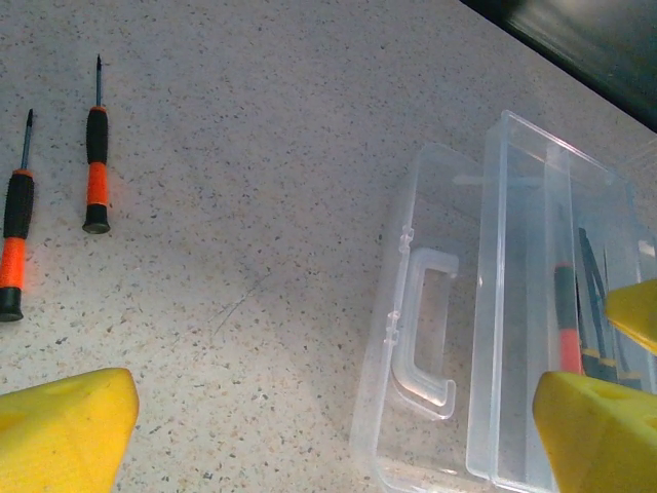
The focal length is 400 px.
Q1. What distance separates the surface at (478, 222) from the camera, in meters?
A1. Roughly 0.411 meters.

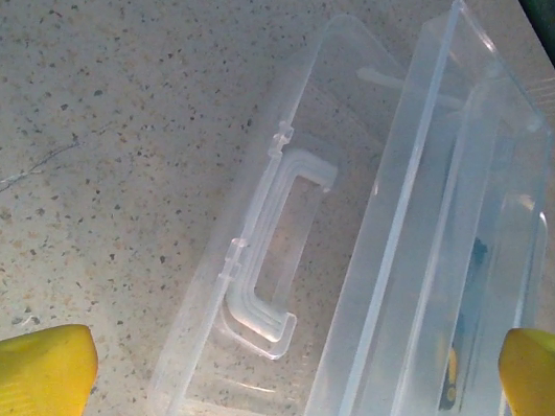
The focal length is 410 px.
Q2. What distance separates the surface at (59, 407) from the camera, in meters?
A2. Roughly 0.084 meters.

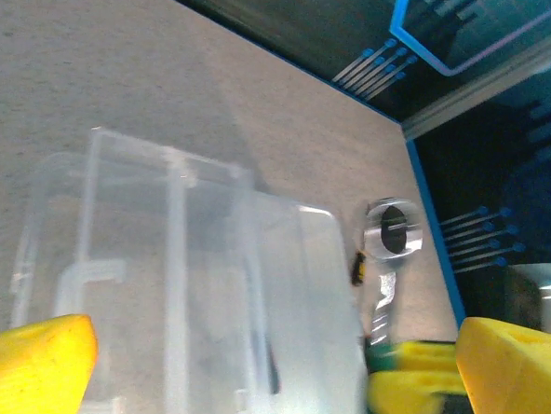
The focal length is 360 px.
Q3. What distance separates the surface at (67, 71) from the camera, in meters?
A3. Roughly 0.366 meters.

